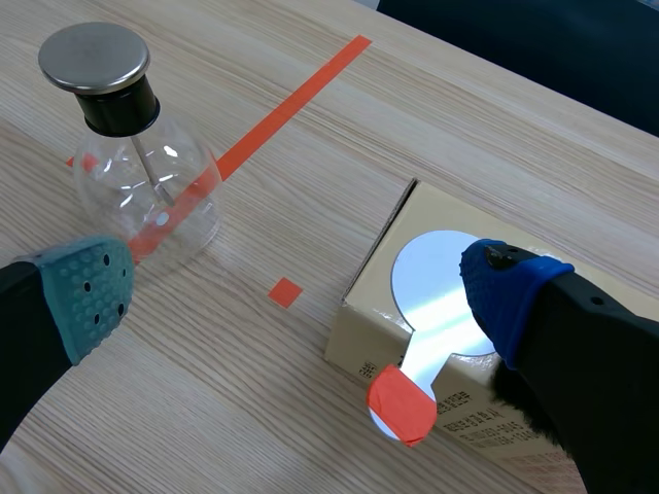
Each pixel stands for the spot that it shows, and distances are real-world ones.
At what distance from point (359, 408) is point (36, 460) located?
0.653 ft

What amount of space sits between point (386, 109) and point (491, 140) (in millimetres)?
114

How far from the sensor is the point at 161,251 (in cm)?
29.2

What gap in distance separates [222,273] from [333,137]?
0.175m

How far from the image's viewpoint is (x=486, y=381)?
0.184 meters

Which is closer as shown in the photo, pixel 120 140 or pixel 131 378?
pixel 120 140

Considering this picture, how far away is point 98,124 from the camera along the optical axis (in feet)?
0.707

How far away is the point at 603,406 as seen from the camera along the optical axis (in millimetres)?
68

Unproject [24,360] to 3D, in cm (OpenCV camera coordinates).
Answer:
(-6.0, 2.2, 7.6)

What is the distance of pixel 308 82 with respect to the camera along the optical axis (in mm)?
433

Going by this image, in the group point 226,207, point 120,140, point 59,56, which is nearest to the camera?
point 59,56

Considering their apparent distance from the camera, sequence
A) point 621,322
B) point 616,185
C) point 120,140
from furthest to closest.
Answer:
point 616,185 → point 120,140 → point 621,322

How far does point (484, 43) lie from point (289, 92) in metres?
0.273

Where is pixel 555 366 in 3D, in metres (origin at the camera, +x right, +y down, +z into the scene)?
(0.044, 0.025, 0.080)

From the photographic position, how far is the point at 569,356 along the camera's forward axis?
0.250ft

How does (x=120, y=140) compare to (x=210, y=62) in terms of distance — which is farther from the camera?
(x=210, y=62)

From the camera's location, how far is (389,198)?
36.4 centimetres

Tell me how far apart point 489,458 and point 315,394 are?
0.395 feet

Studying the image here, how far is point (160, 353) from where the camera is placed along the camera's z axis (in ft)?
0.907

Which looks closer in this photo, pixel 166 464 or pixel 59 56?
pixel 59 56

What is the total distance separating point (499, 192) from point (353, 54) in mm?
235

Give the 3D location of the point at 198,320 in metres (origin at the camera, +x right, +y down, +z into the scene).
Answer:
(-0.100, 0.055, 0.291)

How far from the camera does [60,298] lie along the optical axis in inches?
3.26
